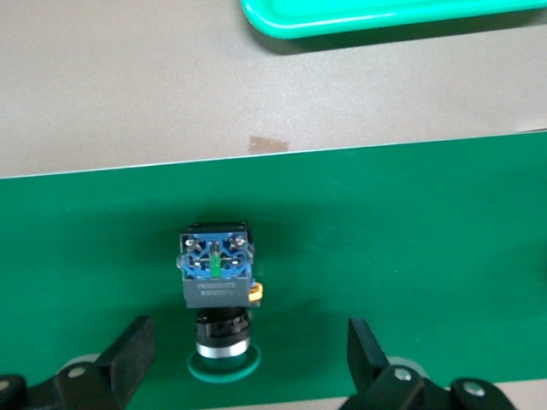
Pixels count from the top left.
Q1. Please compare the dark-green conveyor belt @ (410, 222) and the green-capped button @ (217, 273) and say which is nearer to the camera.
A1. the green-capped button

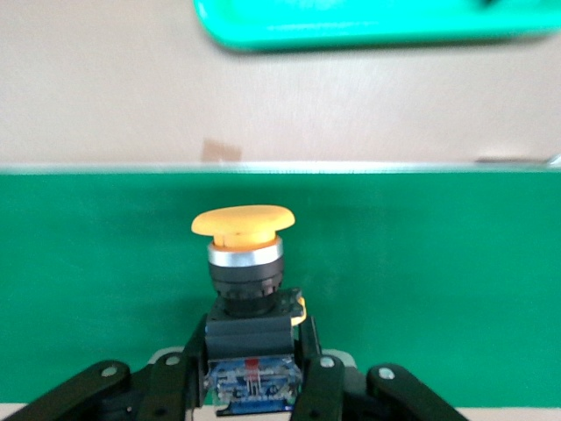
Q2. Please compare the surface at (366, 249) and the surface at (185, 37) and say which is nearer to the camera.
A2. the surface at (366, 249)

